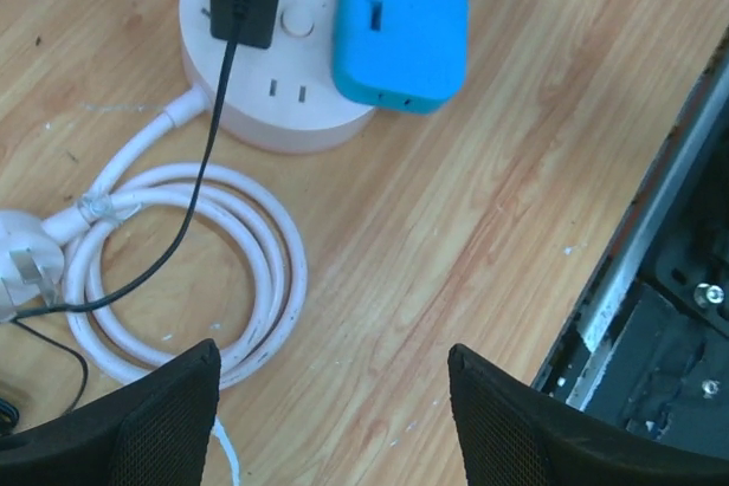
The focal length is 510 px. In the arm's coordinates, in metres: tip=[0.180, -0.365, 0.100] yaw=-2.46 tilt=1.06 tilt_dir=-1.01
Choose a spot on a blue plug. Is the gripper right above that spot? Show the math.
Blue plug: at (399, 59)
Going straight down, the gripper lands at: (292, 360)
Error right in the picture ≈ 0.033 m
Error up in the picture ≈ 0.124 m
Picture right, in the arm's axes = (cos(yaw), sin(yaw)) = (cos(-2.46), sin(-2.46)) = (-0.777, -0.630)
Picture up, in the arm's axes = (-sin(yaw), cos(yaw)) = (0.630, -0.777)
Move = error right × picture right + error up × picture up = 0.033 × (-0.777, -0.630) + 0.124 × (0.630, -0.777) = (0.052, -0.117) m
Target = tip + move = (0.180, -0.365) + (0.052, -0.117) = (0.232, -0.482) m
Length of the move = √(0.052² + (-0.117)²) = 0.128 m
Lined up (within 0.02 m)? 0.128 ≥ 0.02, so no
